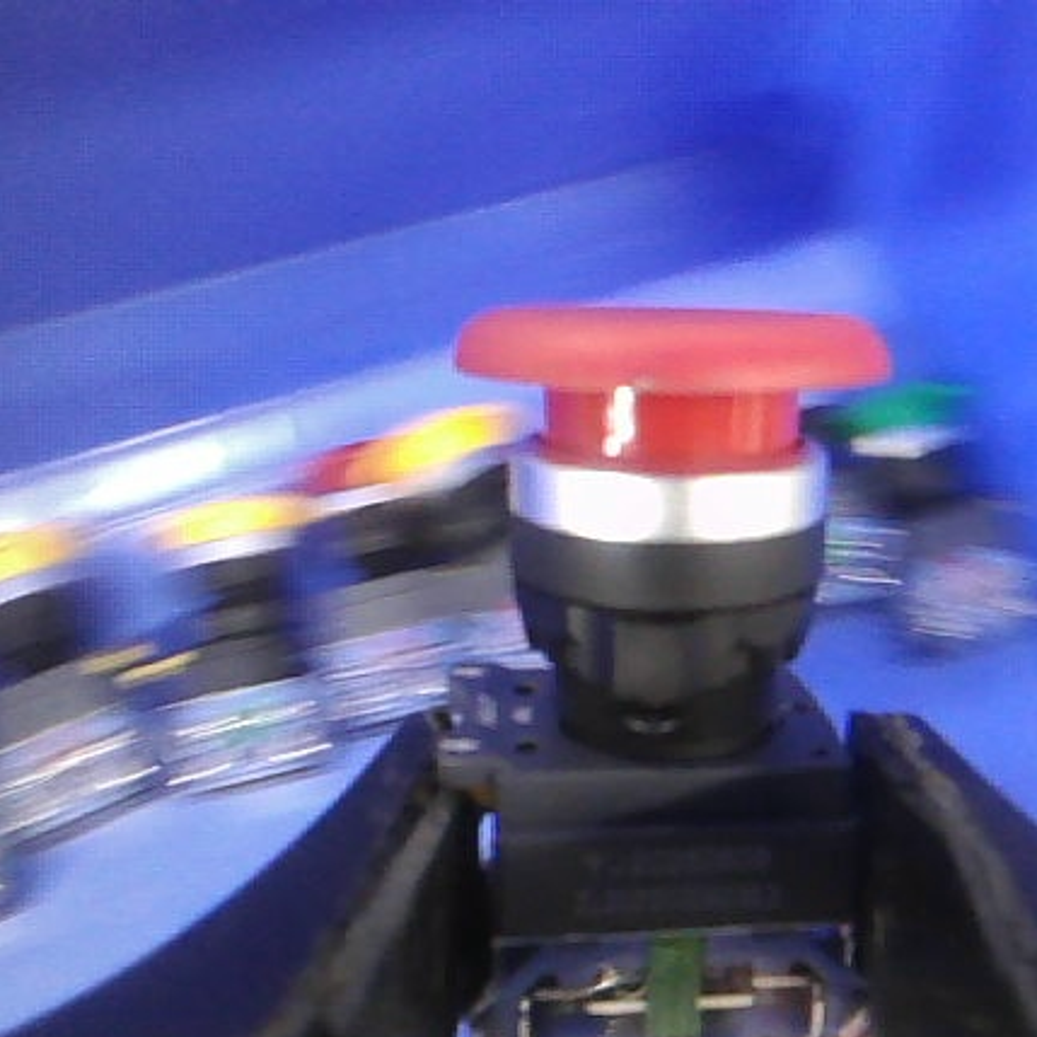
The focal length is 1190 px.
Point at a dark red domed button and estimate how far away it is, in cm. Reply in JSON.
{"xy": [658, 387], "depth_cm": 9.3}
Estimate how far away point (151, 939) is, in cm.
30.0
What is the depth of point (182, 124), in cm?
28.8
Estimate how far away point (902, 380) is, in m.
0.365
